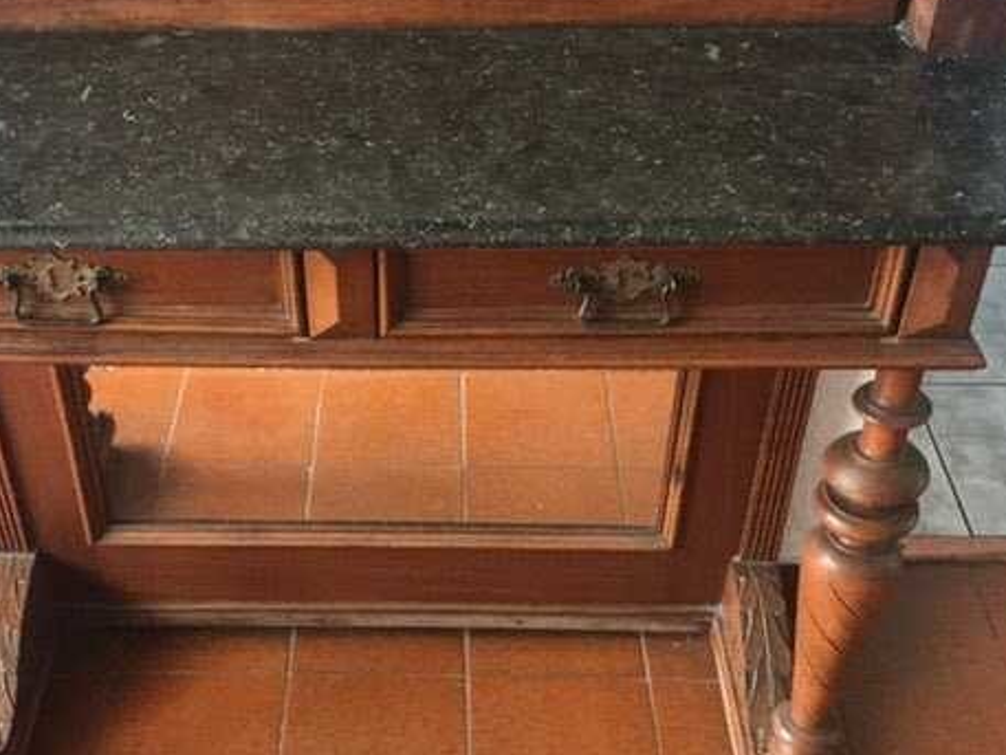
Along its longest axis, how long is the drawer front at 643,291 (m)? Number only.
Answer: 0.39
